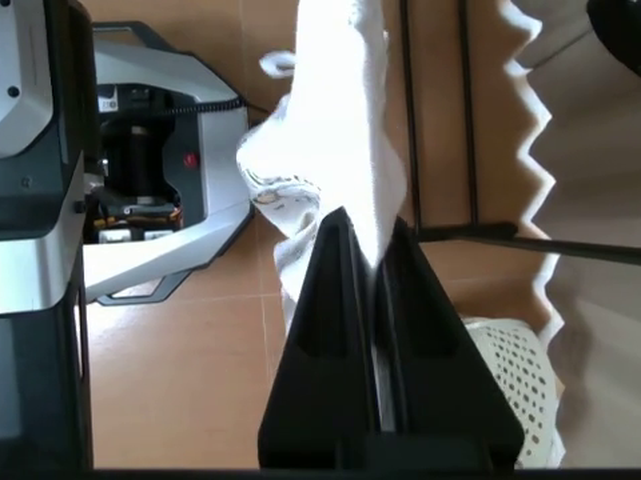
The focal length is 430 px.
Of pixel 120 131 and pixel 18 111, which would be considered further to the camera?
pixel 120 131

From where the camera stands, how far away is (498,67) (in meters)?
1.146

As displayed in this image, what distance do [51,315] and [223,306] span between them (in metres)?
0.878

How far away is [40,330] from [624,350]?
1.167m

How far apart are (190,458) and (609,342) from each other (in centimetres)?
114.9

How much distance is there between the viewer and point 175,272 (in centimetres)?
92.2

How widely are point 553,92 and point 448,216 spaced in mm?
447

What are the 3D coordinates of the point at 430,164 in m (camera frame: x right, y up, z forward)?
(0.299, 0.203, 1.148)

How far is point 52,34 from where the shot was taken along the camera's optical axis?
0.322 metres

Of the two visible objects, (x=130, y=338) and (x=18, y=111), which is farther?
(x=130, y=338)

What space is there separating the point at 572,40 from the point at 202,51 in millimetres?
916

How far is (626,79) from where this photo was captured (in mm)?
868

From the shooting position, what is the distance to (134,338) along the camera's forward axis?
1.150 m

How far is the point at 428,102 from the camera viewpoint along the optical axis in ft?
3.734

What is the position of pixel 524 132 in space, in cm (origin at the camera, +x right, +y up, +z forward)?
(56.3, 29.7, 116.3)

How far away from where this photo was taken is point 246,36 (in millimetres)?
1089

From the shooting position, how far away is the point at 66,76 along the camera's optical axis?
0.341 meters

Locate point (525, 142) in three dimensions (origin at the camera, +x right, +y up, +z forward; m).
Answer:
(0.568, 0.271, 1.165)

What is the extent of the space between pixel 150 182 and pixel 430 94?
74.2 centimetres

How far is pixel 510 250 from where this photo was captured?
3.903 feet
